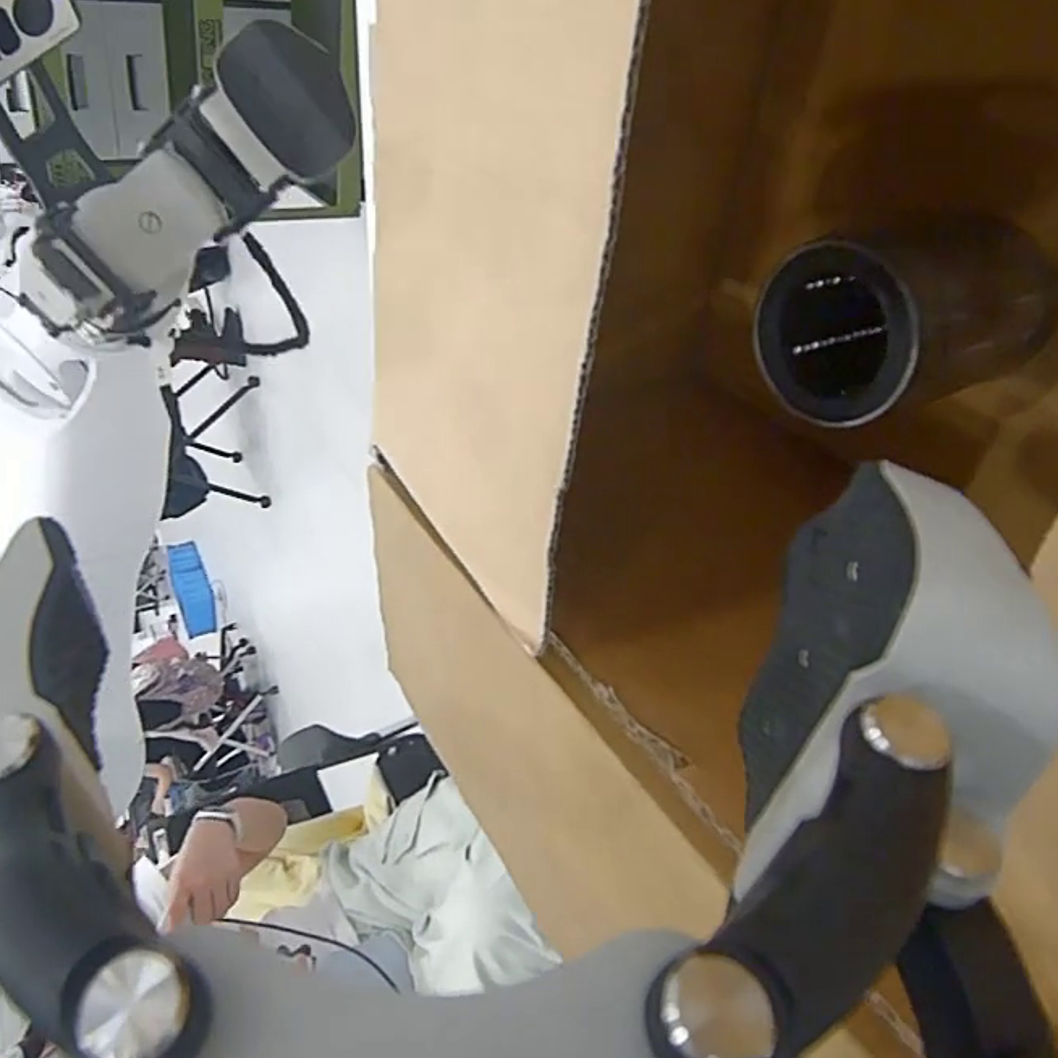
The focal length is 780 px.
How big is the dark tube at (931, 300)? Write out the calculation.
Physical size ≈ 8.4 cm
Endpoints: (758, 363), (1047, 259)
Apparent size = sqrt((1047 - 758)^2 + (363 - 259)^2) = 307 px
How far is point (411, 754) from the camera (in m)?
1.25
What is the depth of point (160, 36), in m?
1.68
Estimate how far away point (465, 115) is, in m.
0.17
